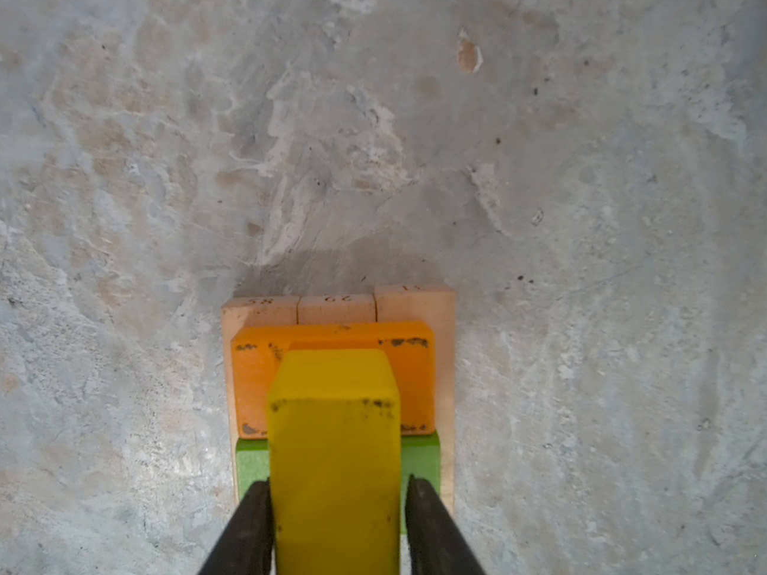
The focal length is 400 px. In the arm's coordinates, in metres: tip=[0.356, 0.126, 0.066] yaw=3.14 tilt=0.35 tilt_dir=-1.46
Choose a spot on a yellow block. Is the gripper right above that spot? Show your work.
Yellow block: at (332, 448)
Spot straight below the gripper: (335, 506)
Gap right in the image ≈ 0.000 m
Gap up in the image ≈ 0.018 m
Image right, in the arm's axes = (cos(yaw), sin(yaw)) = (cos(3.14), sin(3.14)) = (-1.000, 0.002)
Image up, in the arm's axes = (-sin(yaw), cos(yaw)) = (-0.002, -1.000)
Move = gap right × image right + gap up × image up = 0.000 × (-1.000, 0.002) + 0.018 × (-0.002, -1.000) = (0.000, -0.018) m
Goal = tip + move = (0.356, 0.126) + (0.000, -0.018) = (0.356, 0.108) m
Distance to move = √(0.000² + (-0.018)²) = 0.018 m
Lined up (within 0.02 m)? 0.018 < 0.02, so yes
